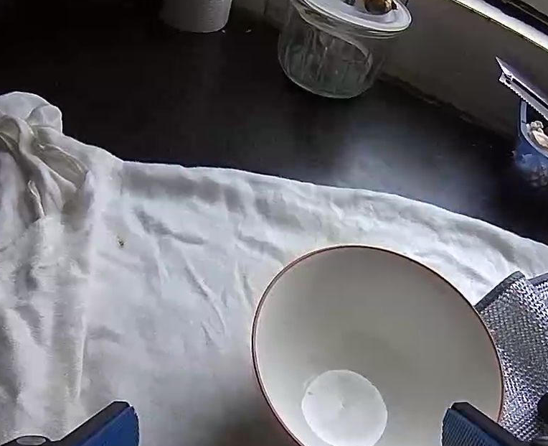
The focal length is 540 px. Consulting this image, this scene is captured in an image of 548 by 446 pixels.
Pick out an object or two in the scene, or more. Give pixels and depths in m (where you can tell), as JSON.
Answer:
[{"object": "glass jar", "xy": [331, 31]}, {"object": "white towel", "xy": [123, 290], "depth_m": 0.279}, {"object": "white bowl", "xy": [371, 355], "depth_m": 0.255}]

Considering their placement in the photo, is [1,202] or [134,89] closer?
[1,202]

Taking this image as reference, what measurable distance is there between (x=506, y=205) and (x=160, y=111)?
28.5 cm

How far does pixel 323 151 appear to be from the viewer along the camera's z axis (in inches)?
15.88

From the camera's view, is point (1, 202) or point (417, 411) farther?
point (1, 202)

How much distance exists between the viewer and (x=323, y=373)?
0.25 m

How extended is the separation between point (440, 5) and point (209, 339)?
0.36 meters

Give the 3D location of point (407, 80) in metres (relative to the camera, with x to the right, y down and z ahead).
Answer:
(0.128, -0.141, 0.502)

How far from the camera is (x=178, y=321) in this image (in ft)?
0.90

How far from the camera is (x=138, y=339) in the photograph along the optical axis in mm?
261

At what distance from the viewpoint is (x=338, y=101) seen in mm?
457

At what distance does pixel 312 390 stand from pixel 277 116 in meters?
0.24

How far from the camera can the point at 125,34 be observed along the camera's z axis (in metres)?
0.46

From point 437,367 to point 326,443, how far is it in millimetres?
65

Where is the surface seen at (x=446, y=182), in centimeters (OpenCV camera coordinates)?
(13.8, -3.5, 41.6)

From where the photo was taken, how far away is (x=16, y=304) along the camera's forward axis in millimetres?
247

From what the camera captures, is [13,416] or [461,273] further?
[461,273]

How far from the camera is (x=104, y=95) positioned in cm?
39.2
